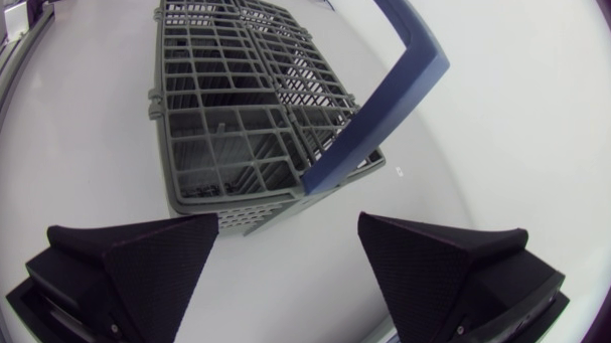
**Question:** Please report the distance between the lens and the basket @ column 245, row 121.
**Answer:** From where the picture was taken, the basket @ column 245, row 121 is about 114 millimeters away.

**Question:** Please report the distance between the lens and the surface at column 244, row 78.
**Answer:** From where the picture was taken, the surface at column 244, row 78 is about 132 millimeters away.

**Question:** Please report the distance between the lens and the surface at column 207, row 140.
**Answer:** From where the picture was taken, the surface at column 207, row 140 is about 89 millimeters away.

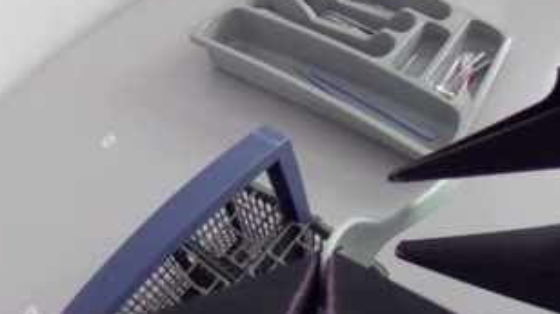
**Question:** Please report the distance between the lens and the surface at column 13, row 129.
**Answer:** From where the picture was taken, the surface at column 13, row 129 is about 532 millimeters away.

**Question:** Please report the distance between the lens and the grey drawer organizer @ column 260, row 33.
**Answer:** From where the picture was taken, the grey drawer organizer @ column 260, row 33 is about 550 millimeters away.

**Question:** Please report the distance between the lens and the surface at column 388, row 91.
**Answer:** From where the picture was taken, the surface at column 388, row 91 is about 472 millimeters away.

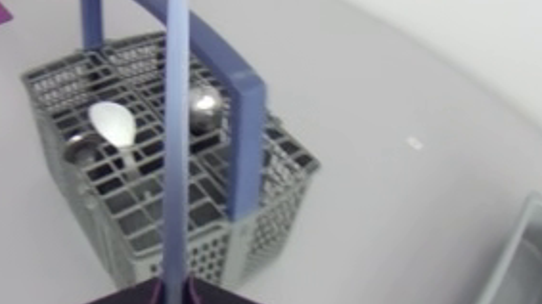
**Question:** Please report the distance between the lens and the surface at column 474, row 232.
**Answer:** From where the picture was taken, the surface at column 474, row 232 is about 453 millimeters away.

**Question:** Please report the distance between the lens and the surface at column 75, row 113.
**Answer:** From where the picture was taken, the surface at column 75, row 113 is about 301 millimeters away.

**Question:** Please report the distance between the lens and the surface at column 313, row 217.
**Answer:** From where the picture was taken, the surface at column 313, row 217 is about 426 millimeters away.

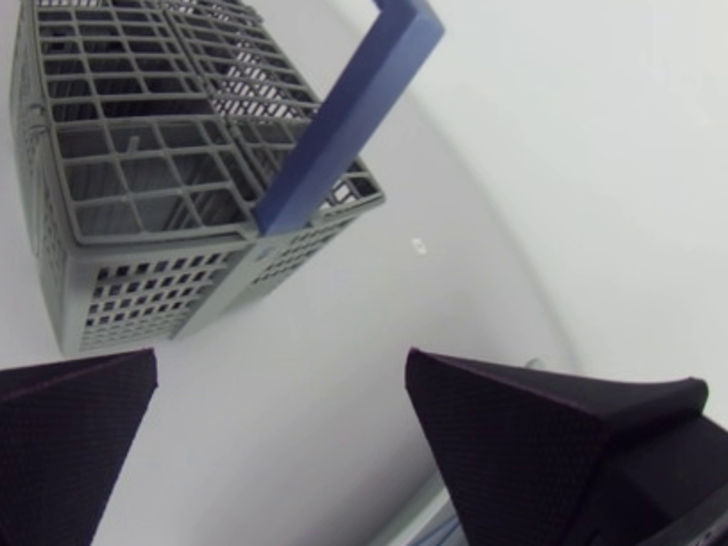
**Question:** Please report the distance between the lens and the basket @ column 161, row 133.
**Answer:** From where the picture was taken, the basket @ column 161, row 133 is about 128 millimeters away.

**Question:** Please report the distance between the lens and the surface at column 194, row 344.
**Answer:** From where the picture was taken, the surface at column 194, row 344 is about 221 millimeters away.

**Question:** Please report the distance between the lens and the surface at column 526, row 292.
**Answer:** From where the picture was taken, the surface at column 526, row 292 is about 579 millimeters away.

